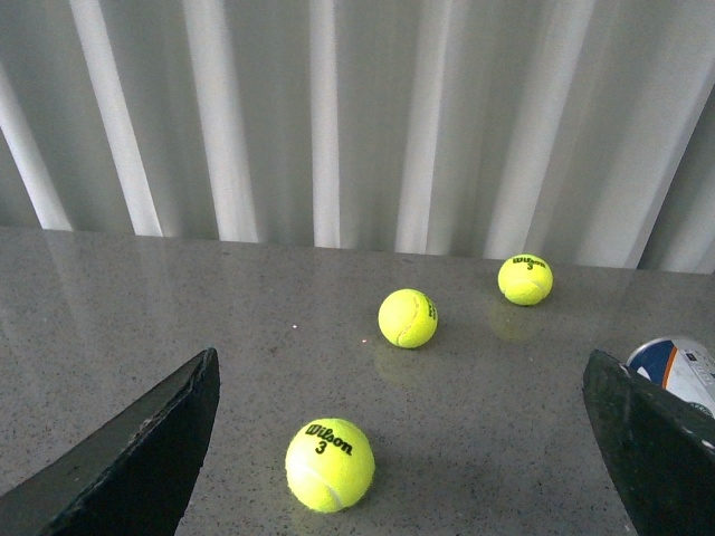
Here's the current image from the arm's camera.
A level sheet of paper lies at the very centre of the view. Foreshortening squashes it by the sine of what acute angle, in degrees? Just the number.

30

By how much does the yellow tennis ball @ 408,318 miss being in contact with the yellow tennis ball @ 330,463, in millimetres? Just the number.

152

